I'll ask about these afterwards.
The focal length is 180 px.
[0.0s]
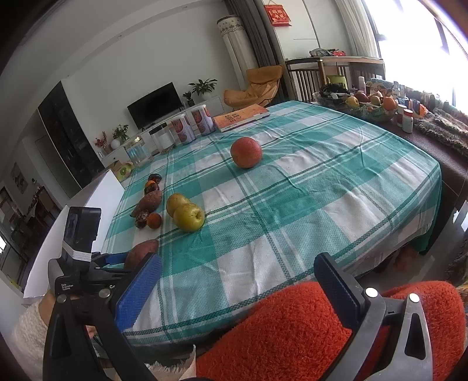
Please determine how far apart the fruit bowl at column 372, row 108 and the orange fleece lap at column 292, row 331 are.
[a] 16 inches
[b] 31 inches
[b]
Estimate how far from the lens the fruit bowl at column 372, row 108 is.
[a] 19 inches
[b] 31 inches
[a]
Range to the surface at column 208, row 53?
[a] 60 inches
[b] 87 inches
[b]
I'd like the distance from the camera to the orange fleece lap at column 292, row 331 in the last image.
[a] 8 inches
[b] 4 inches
[b]
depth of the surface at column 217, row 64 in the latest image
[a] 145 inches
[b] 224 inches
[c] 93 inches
[c]
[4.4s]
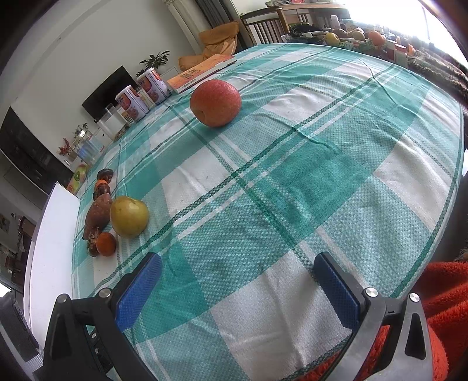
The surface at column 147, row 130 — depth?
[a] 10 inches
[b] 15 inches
[b]
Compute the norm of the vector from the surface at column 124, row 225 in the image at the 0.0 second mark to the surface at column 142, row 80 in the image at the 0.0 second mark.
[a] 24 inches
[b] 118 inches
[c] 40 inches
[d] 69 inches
[b]
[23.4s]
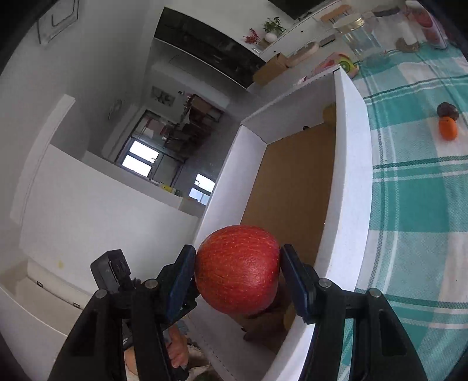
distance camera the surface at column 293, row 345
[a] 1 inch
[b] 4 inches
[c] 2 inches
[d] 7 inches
[b]
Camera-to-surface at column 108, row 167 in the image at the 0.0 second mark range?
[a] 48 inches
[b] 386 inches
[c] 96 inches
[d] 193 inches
[c]
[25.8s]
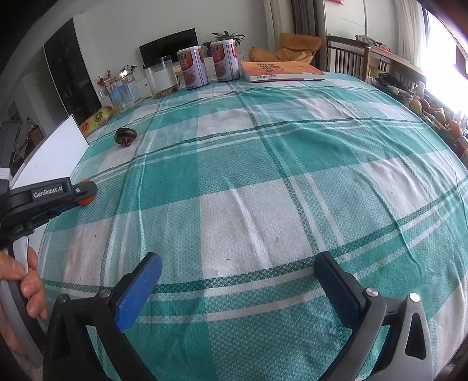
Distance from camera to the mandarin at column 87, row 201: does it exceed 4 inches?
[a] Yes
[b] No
[a]
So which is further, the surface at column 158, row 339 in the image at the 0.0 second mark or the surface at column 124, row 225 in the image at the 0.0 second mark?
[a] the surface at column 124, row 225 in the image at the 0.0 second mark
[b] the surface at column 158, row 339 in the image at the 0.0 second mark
[a]
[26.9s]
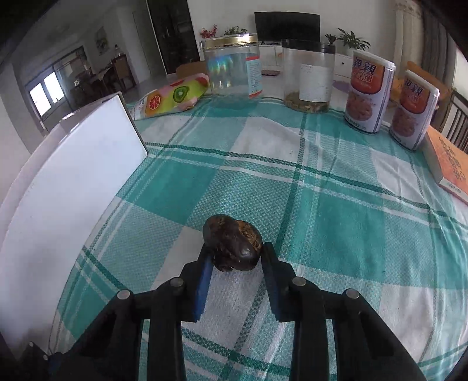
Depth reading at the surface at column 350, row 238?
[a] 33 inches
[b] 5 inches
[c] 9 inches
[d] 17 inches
[b]
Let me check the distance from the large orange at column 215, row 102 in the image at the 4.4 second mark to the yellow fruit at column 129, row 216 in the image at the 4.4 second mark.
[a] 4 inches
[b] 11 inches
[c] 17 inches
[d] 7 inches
[d]
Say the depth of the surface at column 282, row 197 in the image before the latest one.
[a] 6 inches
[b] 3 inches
[a]
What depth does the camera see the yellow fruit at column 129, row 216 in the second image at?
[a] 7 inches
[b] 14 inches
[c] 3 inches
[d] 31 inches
[a]
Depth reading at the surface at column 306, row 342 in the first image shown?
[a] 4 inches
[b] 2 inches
[a]
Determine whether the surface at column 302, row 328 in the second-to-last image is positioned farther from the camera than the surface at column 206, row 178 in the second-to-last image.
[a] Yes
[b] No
[b]
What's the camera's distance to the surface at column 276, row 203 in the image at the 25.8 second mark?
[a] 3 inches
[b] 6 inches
[b]
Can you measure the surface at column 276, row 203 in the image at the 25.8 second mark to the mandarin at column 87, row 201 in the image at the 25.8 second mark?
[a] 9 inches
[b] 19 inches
[a]
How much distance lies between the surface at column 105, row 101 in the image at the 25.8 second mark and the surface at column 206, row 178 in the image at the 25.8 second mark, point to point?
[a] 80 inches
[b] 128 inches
[b]
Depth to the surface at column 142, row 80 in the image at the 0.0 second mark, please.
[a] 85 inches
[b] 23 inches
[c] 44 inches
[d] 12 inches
[a]
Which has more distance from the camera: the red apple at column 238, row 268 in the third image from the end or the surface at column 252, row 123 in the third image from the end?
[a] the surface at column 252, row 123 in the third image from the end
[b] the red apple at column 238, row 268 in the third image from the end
[a]
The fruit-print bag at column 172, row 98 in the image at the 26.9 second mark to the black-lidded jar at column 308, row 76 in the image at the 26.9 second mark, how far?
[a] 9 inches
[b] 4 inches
[a]
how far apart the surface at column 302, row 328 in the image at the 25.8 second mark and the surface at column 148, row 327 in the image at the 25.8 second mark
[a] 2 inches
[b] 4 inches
[b]
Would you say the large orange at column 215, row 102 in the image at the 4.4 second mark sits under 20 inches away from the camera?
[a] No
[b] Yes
[b]
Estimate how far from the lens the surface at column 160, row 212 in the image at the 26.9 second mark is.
6 inches
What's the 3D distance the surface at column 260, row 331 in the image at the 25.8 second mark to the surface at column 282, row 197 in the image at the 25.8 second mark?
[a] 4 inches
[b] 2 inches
[a]
